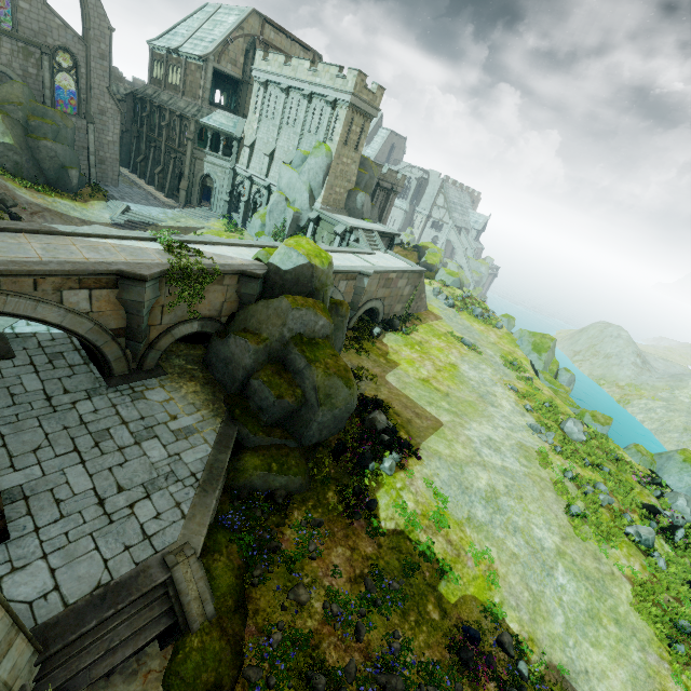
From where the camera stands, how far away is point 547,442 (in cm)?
2155

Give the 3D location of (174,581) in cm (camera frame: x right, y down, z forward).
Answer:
(-459, 633, 927)

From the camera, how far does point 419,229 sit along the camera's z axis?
236ft

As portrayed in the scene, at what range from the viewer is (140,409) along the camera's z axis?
13.7 metres

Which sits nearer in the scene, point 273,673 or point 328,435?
point 273,673

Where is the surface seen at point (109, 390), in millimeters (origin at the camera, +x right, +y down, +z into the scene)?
(-9543, 1813, 13977)

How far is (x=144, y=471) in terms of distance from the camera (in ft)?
37.8

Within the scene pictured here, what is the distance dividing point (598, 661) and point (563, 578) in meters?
2.49

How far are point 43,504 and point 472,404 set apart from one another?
21.2m

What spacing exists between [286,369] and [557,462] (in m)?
16.6

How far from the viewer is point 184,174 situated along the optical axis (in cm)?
3853

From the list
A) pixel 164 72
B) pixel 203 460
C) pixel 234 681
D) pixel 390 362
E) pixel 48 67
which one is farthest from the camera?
pixel 164 72

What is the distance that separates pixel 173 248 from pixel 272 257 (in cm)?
447

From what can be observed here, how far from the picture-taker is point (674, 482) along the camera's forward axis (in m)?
21.2

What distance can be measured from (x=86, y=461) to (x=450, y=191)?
7499 cm

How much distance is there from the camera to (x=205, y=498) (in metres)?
11.4

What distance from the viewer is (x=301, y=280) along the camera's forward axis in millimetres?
16859

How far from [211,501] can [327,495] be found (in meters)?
4.69

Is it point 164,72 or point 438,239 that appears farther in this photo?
point 438,239

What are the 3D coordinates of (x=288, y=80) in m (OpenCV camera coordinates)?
(-5.27, -24.62, 32.09)

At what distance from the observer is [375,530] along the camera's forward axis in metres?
13.4

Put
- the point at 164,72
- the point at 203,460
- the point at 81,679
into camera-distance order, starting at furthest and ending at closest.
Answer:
the point at 164,72
the point at 203,460
the point at 81,679

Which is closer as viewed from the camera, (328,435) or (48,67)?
(328,435)
